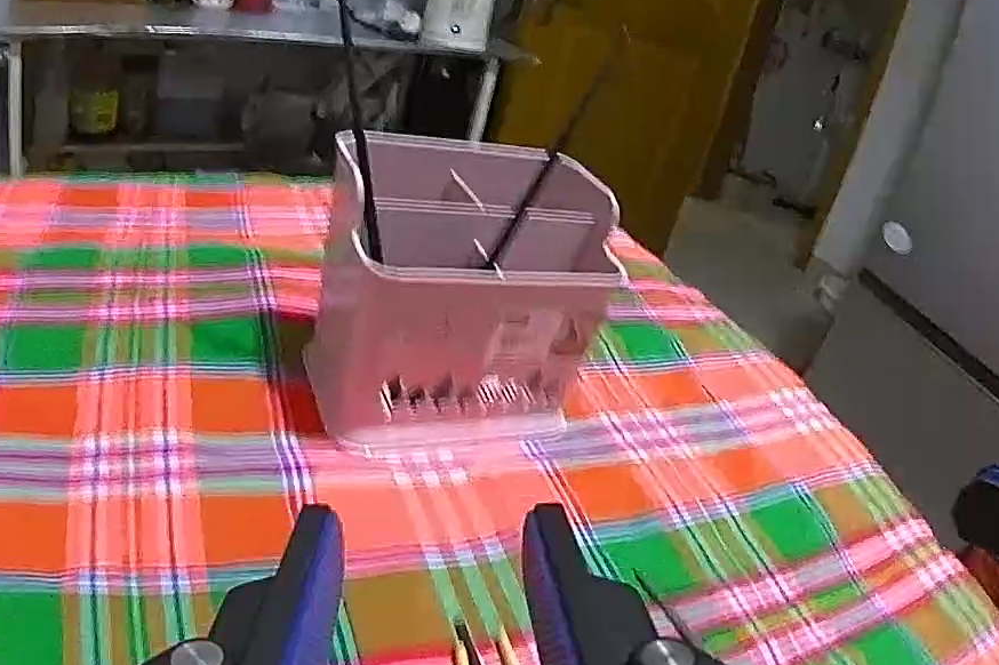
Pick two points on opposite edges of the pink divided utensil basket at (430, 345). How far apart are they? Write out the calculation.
True span ≈ 17.5 cm
Edges: (451, 445), (484, 144)
Apparent span = √((484 − 451)² + (445 − 144)²) = 303 px
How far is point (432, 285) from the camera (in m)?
0.324
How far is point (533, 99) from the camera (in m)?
1.710
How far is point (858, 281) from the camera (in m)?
1.153
